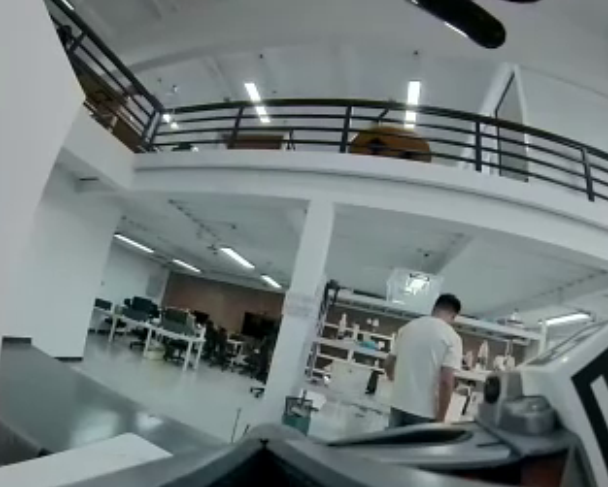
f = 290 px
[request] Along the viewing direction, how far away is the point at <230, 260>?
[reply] 510.1 cm
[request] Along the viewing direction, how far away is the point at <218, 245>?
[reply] 471.1 cm
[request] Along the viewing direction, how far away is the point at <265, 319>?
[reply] 505.7 cm
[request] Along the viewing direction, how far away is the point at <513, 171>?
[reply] 260.0 cm
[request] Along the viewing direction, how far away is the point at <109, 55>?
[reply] 273.4 cm
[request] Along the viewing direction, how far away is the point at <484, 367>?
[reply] 245.3 cm
